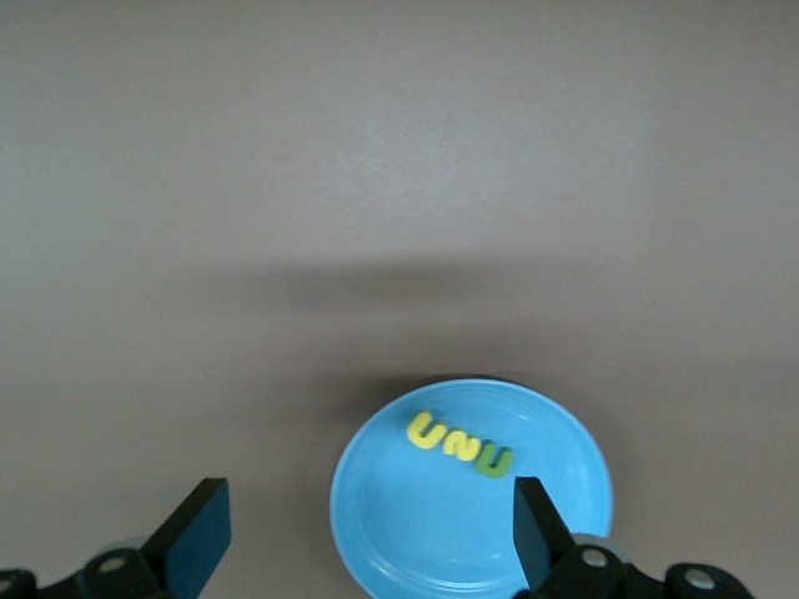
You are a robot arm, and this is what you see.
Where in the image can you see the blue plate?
column 412, row 538

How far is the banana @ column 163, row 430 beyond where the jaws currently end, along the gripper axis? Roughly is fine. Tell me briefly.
I can't find the banana in this picture.

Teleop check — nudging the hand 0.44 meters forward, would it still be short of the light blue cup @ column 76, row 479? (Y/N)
The camera can't see the light blue cup from here.

